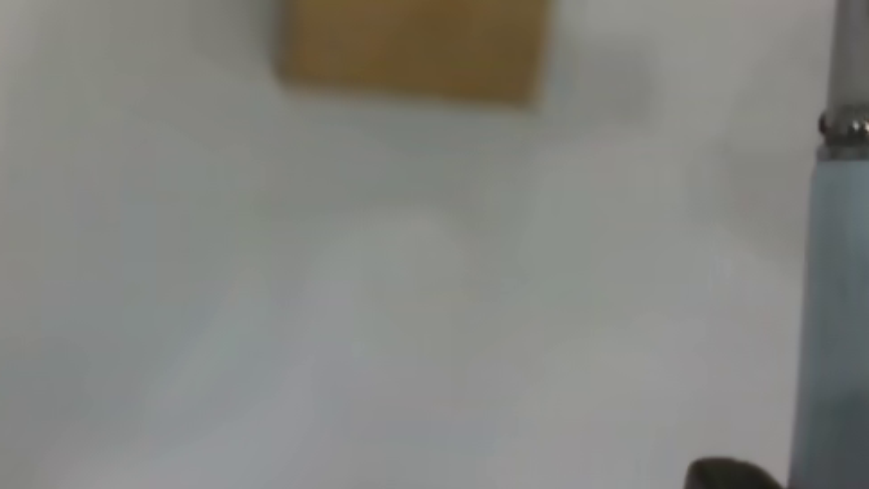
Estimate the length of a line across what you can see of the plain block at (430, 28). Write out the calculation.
True size ≈ 6.3 cm
Edges: (279, 13), (547, 40)
Size in the image = √((547 − 279)² + (40 − 13)²) = 269 px
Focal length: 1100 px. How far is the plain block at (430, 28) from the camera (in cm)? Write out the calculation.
Distance = focal length × true size ÷ size in the image = 1100 × 6.3 ÷ 269 = 25.8 cm
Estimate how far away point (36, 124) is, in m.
0.28
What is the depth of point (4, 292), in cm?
28.9
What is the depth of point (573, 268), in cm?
31.1
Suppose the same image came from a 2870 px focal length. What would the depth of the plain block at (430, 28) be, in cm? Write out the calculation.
Distance = focal length × true size ÷ size in the image = 2870 × 6.3 ÷ 269 = 67.2 cm
